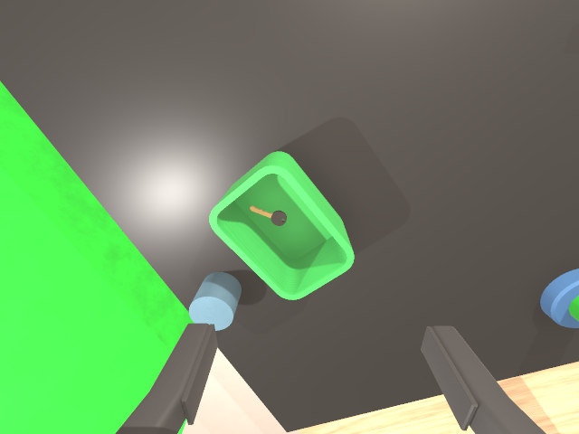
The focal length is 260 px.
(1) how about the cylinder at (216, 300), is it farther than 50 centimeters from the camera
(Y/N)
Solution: N.
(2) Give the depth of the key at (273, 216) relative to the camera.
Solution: Approx. 32.8 centimeters.
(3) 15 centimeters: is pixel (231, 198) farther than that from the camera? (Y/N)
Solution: Y.
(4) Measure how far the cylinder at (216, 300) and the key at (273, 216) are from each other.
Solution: Approx. 12.7 centimeters.
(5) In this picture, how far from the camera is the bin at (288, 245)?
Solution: Approx. 34.9 centimeters.
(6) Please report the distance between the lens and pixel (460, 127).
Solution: Approx. 28.5 centimeters.
